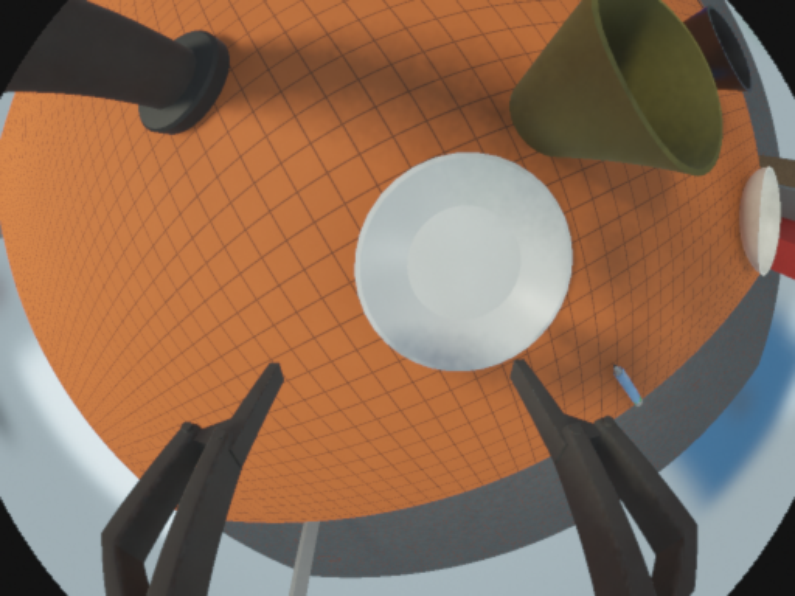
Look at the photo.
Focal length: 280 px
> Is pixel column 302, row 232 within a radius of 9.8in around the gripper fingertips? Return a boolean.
True
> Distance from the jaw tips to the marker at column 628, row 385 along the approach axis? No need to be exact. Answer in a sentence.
That'd be 3in.
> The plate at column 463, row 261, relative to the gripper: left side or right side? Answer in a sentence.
I'm going with right.
